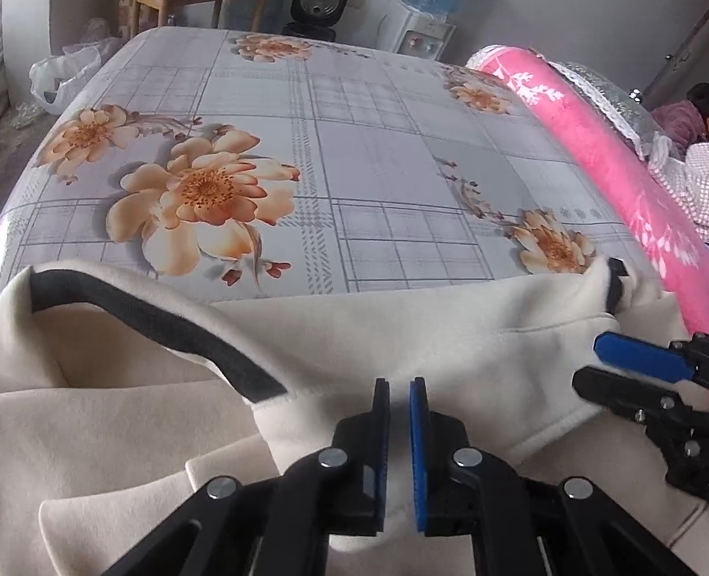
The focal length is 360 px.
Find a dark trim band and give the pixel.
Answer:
(166, 327)

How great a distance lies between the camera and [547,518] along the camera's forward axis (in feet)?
0.187

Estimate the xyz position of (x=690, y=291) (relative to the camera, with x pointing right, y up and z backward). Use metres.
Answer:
(0.393, 0.001, -0.282)

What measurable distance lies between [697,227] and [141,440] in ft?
2.720

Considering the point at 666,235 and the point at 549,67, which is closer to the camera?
the point at 666,235

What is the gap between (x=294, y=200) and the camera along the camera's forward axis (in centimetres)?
21.1

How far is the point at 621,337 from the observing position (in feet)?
0.495

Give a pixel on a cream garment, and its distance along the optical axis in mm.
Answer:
(125, 455), 102 mm

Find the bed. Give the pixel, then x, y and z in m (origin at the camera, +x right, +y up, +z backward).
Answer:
(375,164), at (0.014, 0.091, -0.255)

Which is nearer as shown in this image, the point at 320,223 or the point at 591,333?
the point at 591,333

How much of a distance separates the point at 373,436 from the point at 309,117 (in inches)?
10.20

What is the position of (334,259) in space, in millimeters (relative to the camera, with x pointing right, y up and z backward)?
(-11, 15, -195)

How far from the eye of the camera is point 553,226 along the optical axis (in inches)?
11.26

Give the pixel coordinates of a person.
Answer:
[706,112]

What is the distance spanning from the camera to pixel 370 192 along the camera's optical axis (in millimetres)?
235

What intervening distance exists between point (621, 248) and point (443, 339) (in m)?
0.278

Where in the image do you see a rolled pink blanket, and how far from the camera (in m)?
(602, 164), 0.396 m

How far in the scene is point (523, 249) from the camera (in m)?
0.251

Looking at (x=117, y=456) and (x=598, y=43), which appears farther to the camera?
(x=598, y=43)

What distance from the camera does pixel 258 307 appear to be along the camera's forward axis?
143mm

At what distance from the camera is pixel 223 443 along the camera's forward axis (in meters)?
0.117

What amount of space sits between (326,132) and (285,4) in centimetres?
149.9
